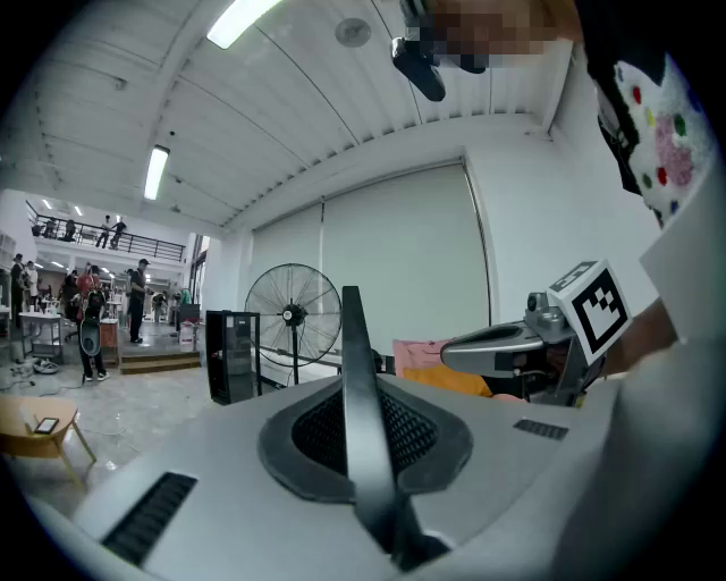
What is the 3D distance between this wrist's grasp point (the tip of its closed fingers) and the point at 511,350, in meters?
0.13

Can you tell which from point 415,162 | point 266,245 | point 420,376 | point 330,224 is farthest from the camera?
point 266,245

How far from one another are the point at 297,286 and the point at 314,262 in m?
0.93

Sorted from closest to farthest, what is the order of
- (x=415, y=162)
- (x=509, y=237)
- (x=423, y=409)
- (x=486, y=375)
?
(x=423, y=409), (x=486, y=375), (x=509, y=237), (x=415, y=162)

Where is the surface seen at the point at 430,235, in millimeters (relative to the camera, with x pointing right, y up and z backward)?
(661, 543, -1566)

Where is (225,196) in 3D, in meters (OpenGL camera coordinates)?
(-2.364, 1.622, -2.258)

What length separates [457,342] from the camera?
17.7cm

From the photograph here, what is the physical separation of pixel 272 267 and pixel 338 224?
1.32m

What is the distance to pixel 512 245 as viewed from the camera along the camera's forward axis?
3.486 ft

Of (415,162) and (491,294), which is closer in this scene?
(491,294)

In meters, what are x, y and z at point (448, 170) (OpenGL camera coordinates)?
(0.929, 1.305, -1.519)

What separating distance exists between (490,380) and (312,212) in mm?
2609

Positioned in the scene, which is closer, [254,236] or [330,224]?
[330,224]

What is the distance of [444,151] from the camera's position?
1.40m

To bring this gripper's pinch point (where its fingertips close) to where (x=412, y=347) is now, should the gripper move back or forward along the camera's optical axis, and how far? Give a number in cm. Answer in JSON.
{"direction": "forward", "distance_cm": 109.8}

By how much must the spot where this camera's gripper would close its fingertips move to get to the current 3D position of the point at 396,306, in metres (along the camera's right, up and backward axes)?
(0.323, -0.104, -1.550)

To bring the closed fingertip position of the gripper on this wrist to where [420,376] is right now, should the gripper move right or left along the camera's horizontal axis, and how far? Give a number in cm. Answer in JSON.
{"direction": "right", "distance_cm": 33.5}

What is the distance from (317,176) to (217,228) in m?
2.96

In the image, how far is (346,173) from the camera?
5.948 ft

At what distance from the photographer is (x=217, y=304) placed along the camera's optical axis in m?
3.12

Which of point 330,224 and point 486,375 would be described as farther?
point 330,224

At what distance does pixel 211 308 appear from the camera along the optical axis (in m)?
3.27

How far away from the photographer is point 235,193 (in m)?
2.24

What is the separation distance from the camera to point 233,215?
284.6cm

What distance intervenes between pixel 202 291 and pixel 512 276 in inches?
241.61

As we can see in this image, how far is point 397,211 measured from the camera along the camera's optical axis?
1735 millimetres

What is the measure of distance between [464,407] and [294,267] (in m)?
1.35
